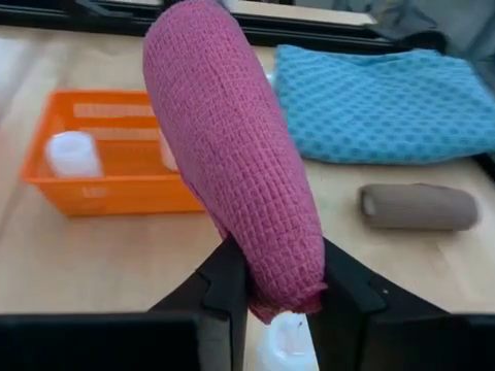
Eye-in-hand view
Q1. Let me know whether the brown cylinder exceeds 70 mm in width.
A1. No

Q2. Range to the small orange basket near (138,189) in millimeters? Roughly is fine.
A2. 247 mm

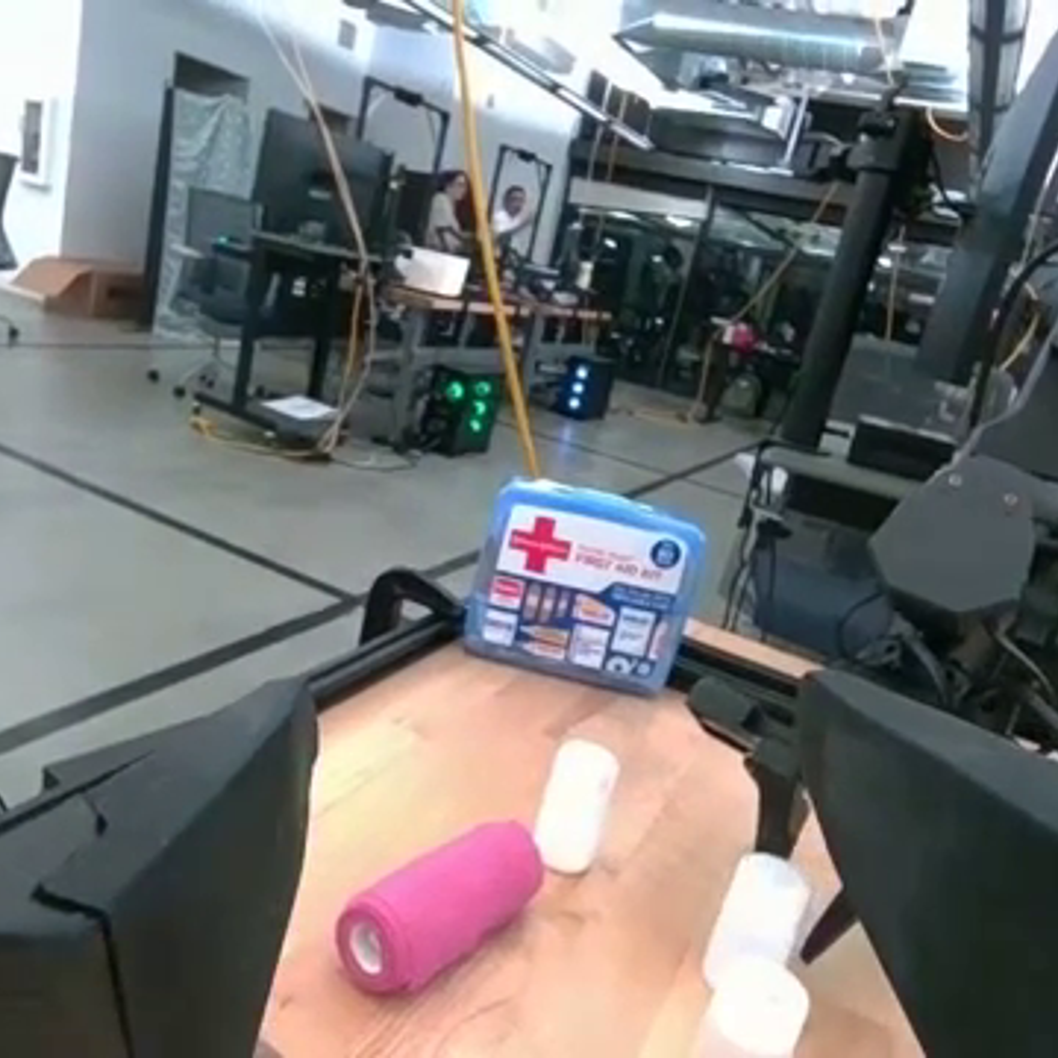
Q3. Let me know whether the pink cylinder exceeds 30 mm in width.
A3. Yes

Q4. Range to the pink cylinder in millimeters? Roughly is fine.
A4. 391 mm

